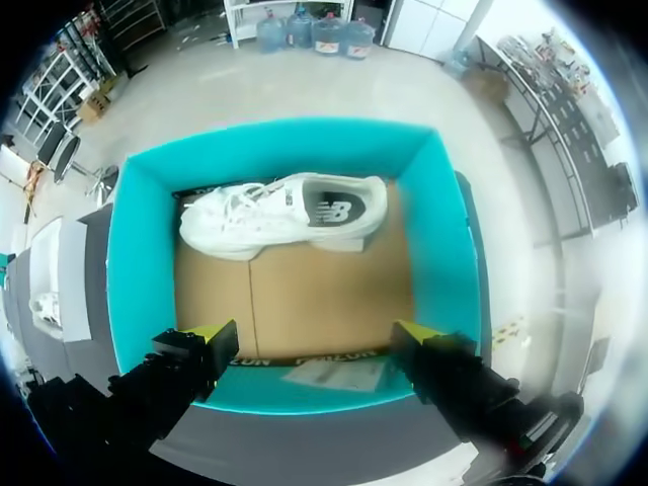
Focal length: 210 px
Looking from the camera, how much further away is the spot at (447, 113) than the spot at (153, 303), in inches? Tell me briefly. About 7 inches further away.
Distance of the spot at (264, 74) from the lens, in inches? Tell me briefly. Close to 15 inches.
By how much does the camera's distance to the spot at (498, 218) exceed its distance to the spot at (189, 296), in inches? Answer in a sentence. I'd say 3 inches.
